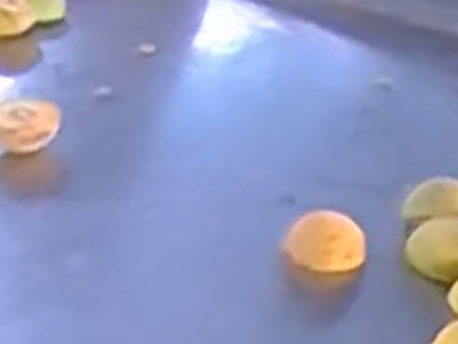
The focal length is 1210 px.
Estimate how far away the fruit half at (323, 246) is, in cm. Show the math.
Edge pixels: (281, 244), (366, 244)
True span ≈ 6.7 cm
Span in pixels = 366 - 281 = 85 px
Depth = focal length × true span / span in pixels = 1210 × 6.7 / 85 = 95.4 cm
